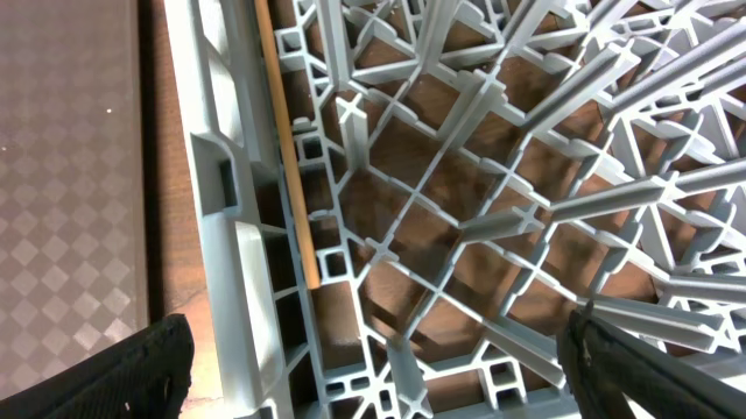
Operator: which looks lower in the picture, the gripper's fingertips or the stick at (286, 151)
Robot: the gripper's fingertips
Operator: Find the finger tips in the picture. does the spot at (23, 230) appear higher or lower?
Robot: higher
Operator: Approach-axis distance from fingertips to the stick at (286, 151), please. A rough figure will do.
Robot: 5 inches
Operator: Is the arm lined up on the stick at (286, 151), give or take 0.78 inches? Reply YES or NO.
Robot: NO
